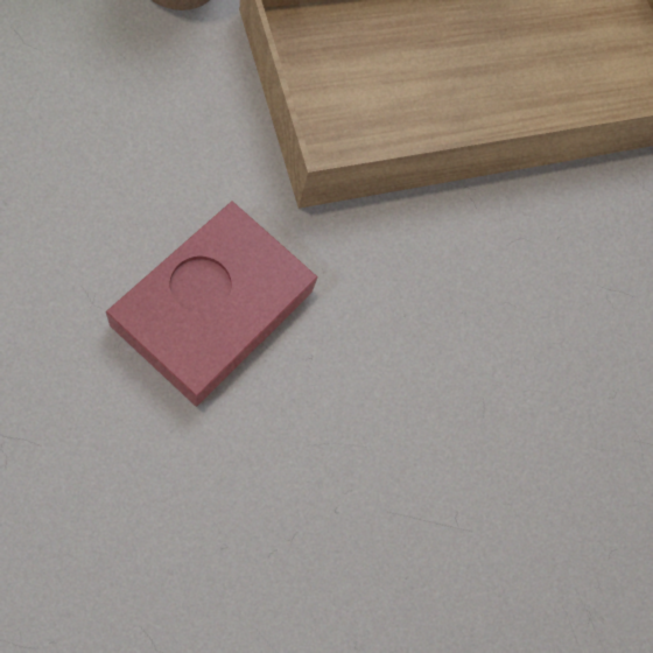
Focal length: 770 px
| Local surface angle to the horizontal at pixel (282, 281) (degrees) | 0 |
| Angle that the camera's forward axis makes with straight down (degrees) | 22 |
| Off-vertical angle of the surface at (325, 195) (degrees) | 0 |
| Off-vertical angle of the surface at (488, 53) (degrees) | 90 |
